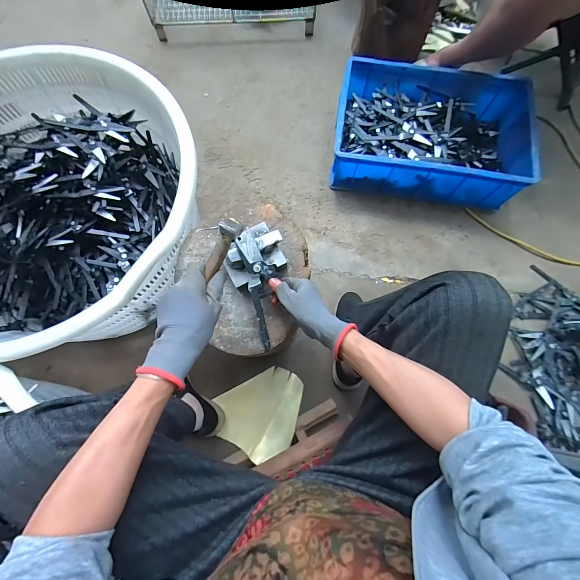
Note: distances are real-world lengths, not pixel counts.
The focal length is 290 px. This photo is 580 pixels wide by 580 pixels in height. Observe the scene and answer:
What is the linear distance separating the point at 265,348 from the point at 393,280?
48.3cm

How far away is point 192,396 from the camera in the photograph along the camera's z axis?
67.3 cm

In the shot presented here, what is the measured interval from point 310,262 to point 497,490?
0.66m

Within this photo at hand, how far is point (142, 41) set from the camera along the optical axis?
1098mm

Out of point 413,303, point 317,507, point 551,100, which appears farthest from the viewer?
point 551,100

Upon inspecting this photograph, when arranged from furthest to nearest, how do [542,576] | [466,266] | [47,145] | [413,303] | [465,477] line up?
[466,266] > [47,145] > [413,303] > [465,477] > [542,576]

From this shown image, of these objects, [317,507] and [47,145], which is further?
[47,145]

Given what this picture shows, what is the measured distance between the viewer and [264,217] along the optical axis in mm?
534

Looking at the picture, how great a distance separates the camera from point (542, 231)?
2.750ft

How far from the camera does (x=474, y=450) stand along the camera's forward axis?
0.864 ft

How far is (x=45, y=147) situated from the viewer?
67.9cm

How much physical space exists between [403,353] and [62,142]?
2.738 feet

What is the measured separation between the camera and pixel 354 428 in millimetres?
443

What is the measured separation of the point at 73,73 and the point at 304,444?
90.8cm

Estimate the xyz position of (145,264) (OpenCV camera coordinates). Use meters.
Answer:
(-0.234, -0.041, 0.477)

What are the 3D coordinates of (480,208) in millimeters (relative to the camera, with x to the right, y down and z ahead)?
(554, -238, 855)

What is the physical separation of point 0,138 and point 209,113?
0.57 m

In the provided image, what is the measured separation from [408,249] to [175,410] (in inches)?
27.93

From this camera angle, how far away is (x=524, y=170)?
76.6cm

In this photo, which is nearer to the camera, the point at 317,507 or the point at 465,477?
the point at 465,477

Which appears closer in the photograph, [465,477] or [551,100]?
[465,477]

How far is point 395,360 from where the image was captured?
0.35 metres

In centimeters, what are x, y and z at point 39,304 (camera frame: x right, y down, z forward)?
(-61.3, 3.6, 72.0)
